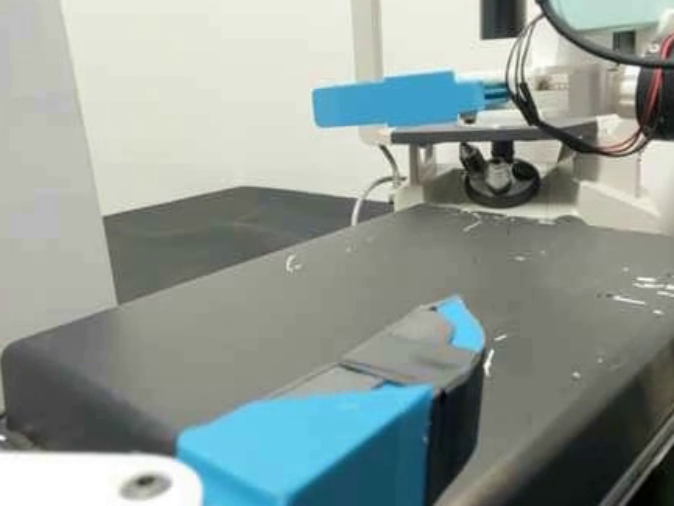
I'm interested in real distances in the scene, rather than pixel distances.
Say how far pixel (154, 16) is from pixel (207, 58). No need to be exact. 10 cm.
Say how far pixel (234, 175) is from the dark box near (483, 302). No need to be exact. 84 cm.
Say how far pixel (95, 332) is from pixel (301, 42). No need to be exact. 73 cm.
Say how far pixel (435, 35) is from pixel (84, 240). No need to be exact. 58 cm.
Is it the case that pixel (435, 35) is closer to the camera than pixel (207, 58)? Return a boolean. True
